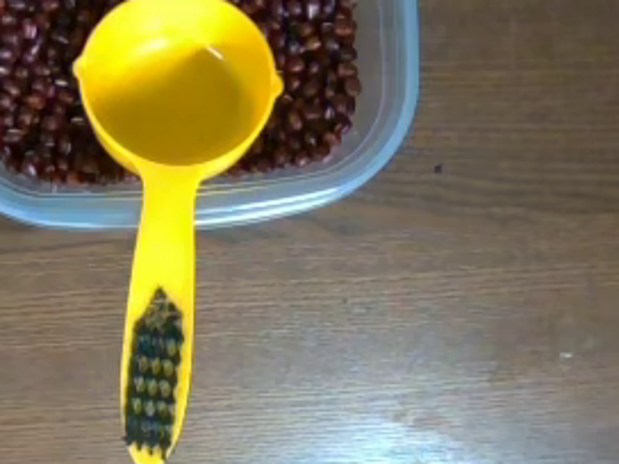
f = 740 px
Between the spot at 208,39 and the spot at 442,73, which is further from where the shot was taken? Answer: the spot at 442,73
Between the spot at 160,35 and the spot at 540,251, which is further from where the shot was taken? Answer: the spot at 540,251
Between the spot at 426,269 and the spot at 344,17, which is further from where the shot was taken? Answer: the spot at 426,269
